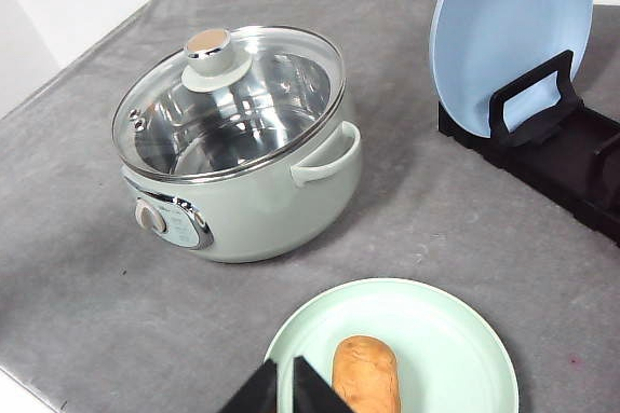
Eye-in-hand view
The width across the steamer works out to 8.8 inches.
As the crow flies, the blue plate near (507, 49) to the pale green plate near (447, 325) is 12.1 inches.
The depth of the pale green plate near (447, 325) is 16.5 inches.
